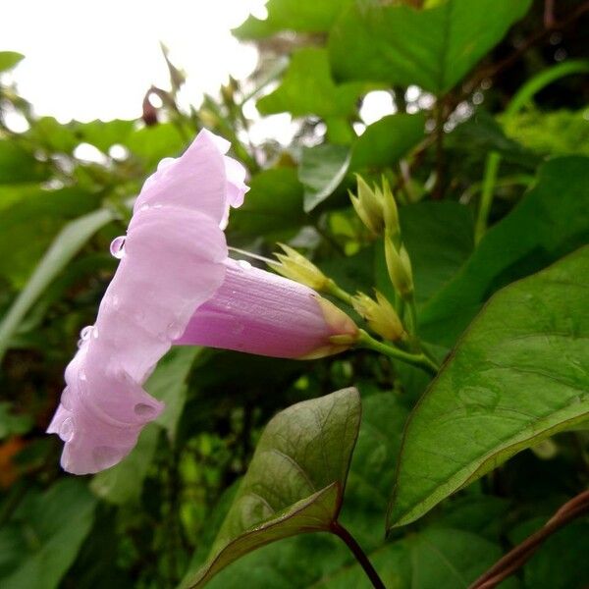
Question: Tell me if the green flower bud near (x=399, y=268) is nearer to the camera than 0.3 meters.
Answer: Yes

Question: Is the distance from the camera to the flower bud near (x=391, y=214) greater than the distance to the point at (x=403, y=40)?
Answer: No

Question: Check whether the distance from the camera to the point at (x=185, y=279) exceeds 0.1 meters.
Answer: Yes

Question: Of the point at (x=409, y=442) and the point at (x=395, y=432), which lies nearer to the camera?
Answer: The point at (x=409, y=442)

